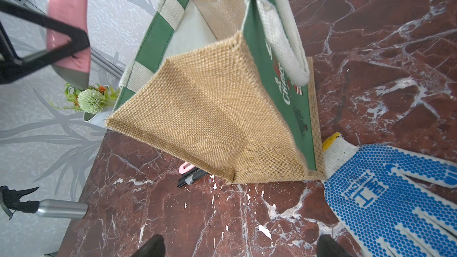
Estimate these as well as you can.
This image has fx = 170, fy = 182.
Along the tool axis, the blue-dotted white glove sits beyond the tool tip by 3.7 inches.
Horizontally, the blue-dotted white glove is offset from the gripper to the right.
